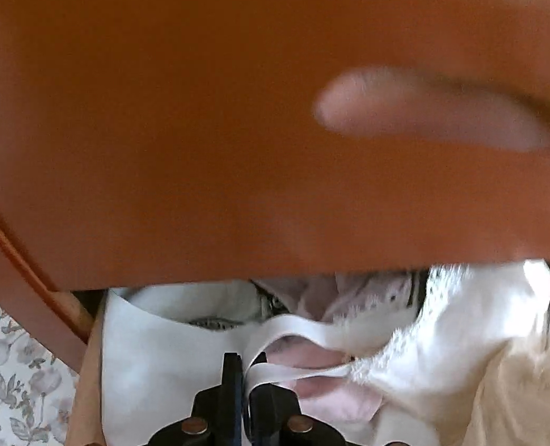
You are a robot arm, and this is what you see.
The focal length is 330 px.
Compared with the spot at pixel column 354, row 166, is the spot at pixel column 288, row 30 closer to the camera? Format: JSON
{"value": true}

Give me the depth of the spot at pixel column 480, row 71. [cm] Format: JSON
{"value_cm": 8.2}

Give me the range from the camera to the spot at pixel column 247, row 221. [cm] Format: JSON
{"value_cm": 13.2}

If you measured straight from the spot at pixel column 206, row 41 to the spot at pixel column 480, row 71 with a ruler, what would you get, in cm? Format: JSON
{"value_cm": 8.6}

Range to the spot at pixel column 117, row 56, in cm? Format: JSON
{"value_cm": 8.0}

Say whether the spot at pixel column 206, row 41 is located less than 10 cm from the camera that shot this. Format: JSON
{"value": true}

